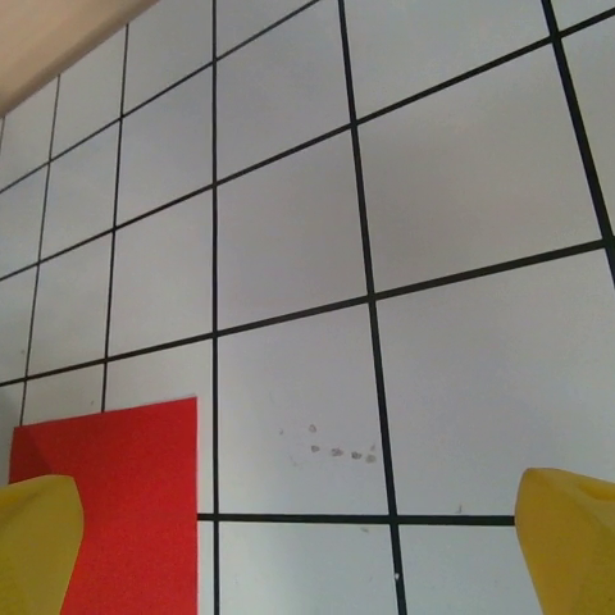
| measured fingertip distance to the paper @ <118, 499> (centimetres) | 25.5 |
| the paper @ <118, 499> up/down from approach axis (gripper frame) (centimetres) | down 16.9 |
